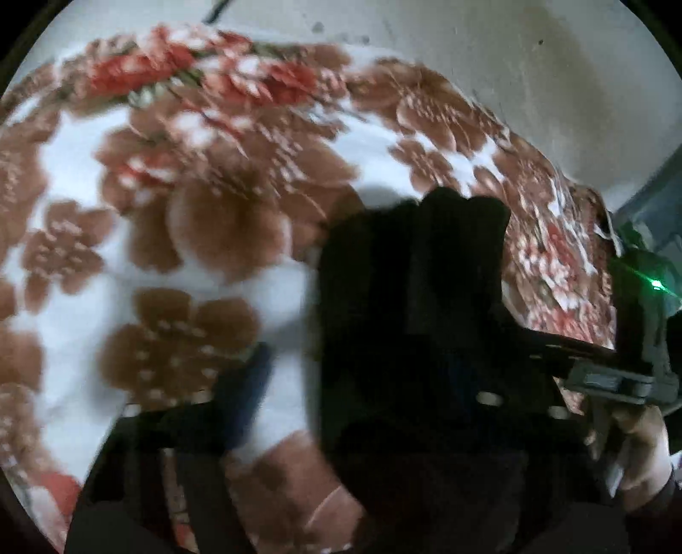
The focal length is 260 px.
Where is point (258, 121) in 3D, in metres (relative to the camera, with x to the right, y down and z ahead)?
(-0.071, -0.130, 0.176)

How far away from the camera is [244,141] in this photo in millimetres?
164

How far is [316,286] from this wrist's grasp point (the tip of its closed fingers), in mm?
43

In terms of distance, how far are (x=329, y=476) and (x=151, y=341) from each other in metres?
0.111

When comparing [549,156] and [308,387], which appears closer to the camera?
[308,387]

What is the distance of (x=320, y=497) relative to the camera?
9.8 centimetres

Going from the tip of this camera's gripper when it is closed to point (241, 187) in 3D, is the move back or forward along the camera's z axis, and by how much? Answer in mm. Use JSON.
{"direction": "forward", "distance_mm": 23}

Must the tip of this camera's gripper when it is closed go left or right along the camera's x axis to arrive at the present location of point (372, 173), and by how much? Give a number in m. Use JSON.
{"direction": "right", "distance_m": 0.024}

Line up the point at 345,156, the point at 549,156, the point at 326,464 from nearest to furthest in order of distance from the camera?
1. the point at 326,464
2. the point at 345,156
3. the point at 549,156

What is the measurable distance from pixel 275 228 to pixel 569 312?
460 millimetres

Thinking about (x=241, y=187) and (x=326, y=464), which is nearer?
(x=326, y=464)

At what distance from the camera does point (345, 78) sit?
23.2 centimetres

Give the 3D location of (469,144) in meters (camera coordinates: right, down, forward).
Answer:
(0.166, -0.183, 0.287)

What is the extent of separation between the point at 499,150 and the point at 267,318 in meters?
0.393

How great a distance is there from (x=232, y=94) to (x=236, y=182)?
0.102 metres

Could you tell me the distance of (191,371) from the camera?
0.335 ft

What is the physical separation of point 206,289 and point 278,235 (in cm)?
5.6

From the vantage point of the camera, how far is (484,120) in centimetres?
30.2

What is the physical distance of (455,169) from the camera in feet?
0.854

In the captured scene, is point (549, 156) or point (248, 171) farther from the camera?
point (549, 156)

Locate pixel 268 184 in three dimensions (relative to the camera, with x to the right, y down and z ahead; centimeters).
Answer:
(-5.2, -6.6, 16.5)

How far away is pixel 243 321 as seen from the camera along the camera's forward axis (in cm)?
12.5

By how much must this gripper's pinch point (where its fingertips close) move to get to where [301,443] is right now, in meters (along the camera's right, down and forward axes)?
(-0.022, 0.046, -0.021)

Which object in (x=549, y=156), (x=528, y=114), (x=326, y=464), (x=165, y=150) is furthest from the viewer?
(x=549, y=156)

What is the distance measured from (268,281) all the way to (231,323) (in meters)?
0.032

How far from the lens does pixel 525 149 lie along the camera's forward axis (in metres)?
0.331

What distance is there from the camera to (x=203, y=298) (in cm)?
12.0
